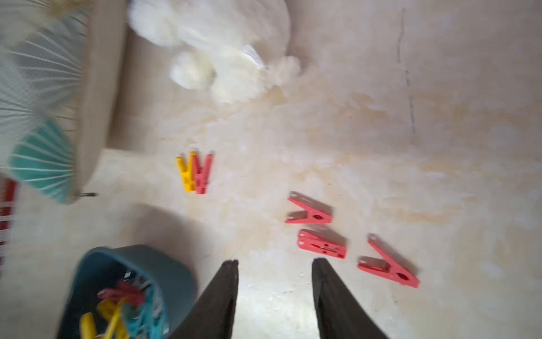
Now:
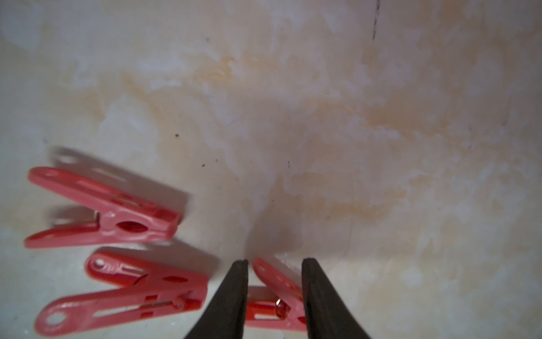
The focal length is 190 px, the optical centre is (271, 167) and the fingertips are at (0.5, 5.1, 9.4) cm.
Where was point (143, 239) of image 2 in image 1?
[321, 222]
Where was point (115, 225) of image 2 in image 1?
[312, 216]
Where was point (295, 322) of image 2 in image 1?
[395, 275]
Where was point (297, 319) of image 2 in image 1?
[396, 273]
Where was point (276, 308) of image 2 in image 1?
[383, 265]
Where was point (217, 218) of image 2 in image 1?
[347, 218]
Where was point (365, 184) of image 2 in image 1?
[428, 202]
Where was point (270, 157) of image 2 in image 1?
[370, 190]
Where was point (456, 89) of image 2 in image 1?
[480, 145]
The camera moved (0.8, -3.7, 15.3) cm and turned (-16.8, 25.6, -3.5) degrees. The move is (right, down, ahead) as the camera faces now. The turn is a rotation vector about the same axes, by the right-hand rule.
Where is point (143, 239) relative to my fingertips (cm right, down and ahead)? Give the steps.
In image 1: (321, 222)
Lens distortion: small
Corrected for the turn = (321, 222) rotated by (16.8, -25.6, 3.5) degrees = (232, 164)
Shift in x = 232 - 143 = 89 px
Pixels from centre = 232 - 271 = -39 px
Depth = (focal length * move right - pixels from centre * move ahead) / shift = (190 * 0.8 - (-39) * 15.3) / 89 = (152 - (-596.7)) / 89 = 748.7 / 89 = 8.4 cm
Right of the camera ≈ -5.7 cm
Down from the camera ≈ 3.0 cm
Offset = (right, down, depth) - fingertips = (-5.7, 3.0, 8.4) - (0.5, 5.1, 9.4) = (-6.2, -2.1, -1.0) cm
Would the fingertips close on that exact spot? no
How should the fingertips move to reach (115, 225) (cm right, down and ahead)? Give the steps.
In image 1: (312, 216)
Lens distortion: small
Corrected for the turn = (312, 216) rotated by (16.8, -25.6, 3.5) degrees = (224, 158)
Shift in x = 224 - 115 = 109 px
Pixels from centre = 224 - 271 = -47 px
Depth = (focal length * move right - pixels from centre * move ahead) / shift = (190 * 0.8 - (-47) * 15.3) / 109 = (152 - (-719.1)) / 109 = 871.1 / 109 = 8.0 cm
Right of the camera = (x - centre x) * depth / focal length = (115 - 271) * 8.0 / 190 = -6.6 cm
Down from the camera = (y - centre y) * depth / focal length = (225 - 167) * 8.0 / 190 = 2.4 cm
Offset = (right, down, depth) - fingertips = (-6.6, 2.4, 8.0) - (0.5, 5.1, 9.4) = (-7.1, -2.7, -1.4) cm
Would the fingertips close on that exact spot? no
